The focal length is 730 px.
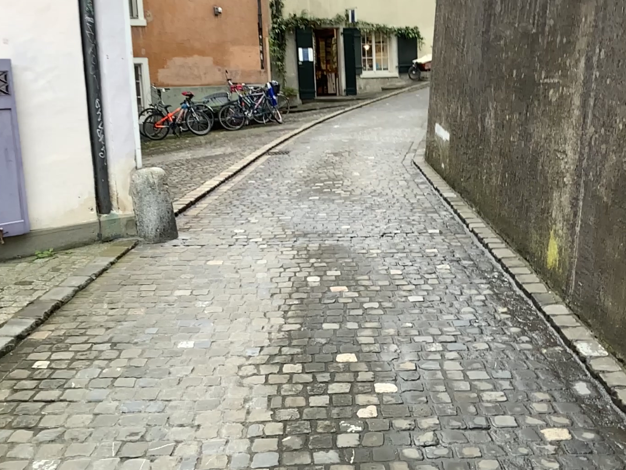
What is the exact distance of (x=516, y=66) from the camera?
15.9 ft

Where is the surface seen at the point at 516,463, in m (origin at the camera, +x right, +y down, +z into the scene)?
(0.70, 0.78, 2.50)

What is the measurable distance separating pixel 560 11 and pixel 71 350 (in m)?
3.15

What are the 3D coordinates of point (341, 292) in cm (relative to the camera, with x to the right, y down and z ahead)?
(17, 33, 423)

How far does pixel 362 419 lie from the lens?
2.84 meters

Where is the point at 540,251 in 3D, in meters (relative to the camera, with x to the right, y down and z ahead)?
(1.35, 0.10, 4.29)

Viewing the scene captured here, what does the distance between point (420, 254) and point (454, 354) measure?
5.09 feet

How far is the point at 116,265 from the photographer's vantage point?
4.83m

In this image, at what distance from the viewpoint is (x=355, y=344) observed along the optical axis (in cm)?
353

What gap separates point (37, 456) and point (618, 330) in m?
2.39

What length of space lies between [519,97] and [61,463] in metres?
3.55

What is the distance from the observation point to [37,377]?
3274mm

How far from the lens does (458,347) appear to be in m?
3.45

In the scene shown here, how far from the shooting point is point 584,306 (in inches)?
140

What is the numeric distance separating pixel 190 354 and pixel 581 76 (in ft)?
7.87

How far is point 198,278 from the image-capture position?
455cm

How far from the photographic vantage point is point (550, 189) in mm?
4141
